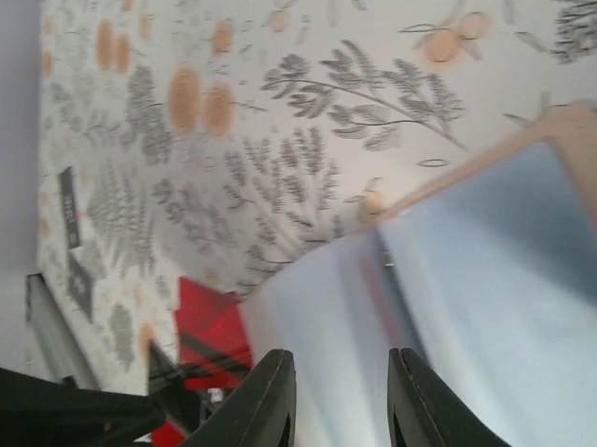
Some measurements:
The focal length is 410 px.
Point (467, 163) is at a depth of 12.6 centimetres.
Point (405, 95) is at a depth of 14.2 centimetres.
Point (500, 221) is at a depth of 12.0 centimetres.
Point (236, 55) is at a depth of 21.6 centimetres.
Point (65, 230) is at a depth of 48.6 centimetres.
